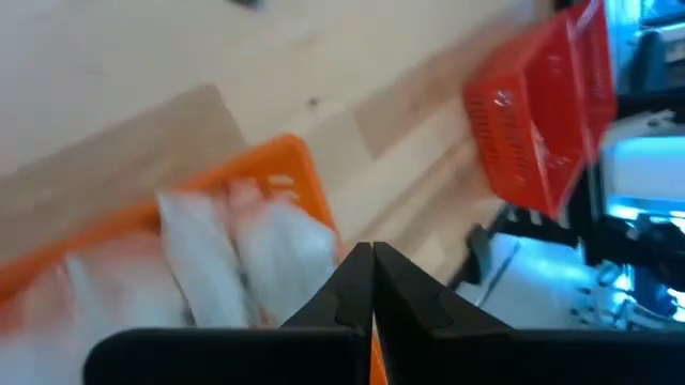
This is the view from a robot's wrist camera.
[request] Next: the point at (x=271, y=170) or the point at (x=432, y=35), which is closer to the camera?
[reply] the point at (x=271, y=170)
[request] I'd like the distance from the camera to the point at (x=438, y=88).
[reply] 28.3 centimeters
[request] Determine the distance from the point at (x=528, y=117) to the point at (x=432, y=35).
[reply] 9.8 centimeters
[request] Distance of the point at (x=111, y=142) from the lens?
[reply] 14.2 centimeters
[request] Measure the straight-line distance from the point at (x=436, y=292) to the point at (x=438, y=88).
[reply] 24.6 centimeters
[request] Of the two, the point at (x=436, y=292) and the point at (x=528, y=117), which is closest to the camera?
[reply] the point at (x=436, y=292)
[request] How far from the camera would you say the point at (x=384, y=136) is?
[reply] 24.7 centimeters
